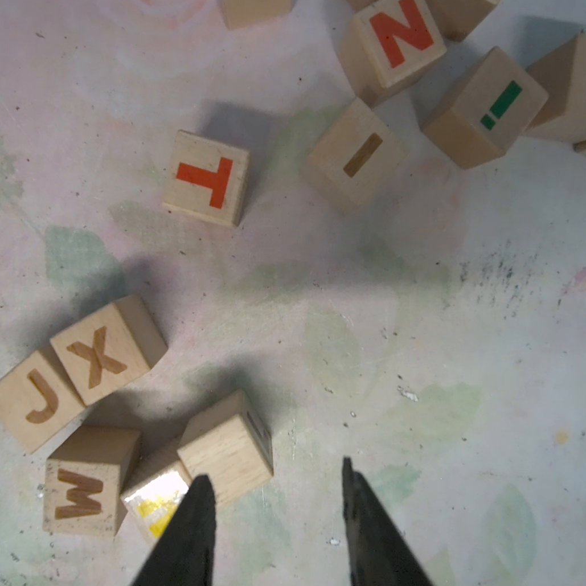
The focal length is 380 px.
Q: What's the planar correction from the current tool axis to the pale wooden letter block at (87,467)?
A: Shift 7.8 cm left and 5.0 cm down.
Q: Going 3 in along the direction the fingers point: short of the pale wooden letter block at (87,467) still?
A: Nope
